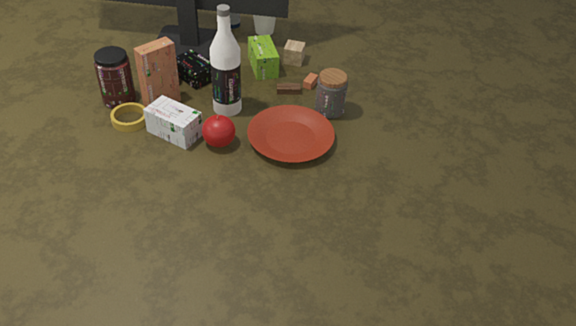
**Question:** How far back from the lens is the spot at pixel (157, 58)? Use a full sentence.
**Answer:** The distance from the camera to the spot at pixel (157, 58) is 4.4 ft.

**Question:** How far from the plate seen at (290, 133) is the box seen at (157, 70)? Use a full sentence.
**Answer:** The Euclidean distance from the box seen at (157, 70) to the plate seen at (290, 133) measures 1.2 ft.

**Question:** Estimate how far from the lens the bottle seen at (226, 67) is. Use a full sentence.
**Answer:** Seen from the camera, the bottle seen at (226, 67) lies at a depth of 4.4 ft.

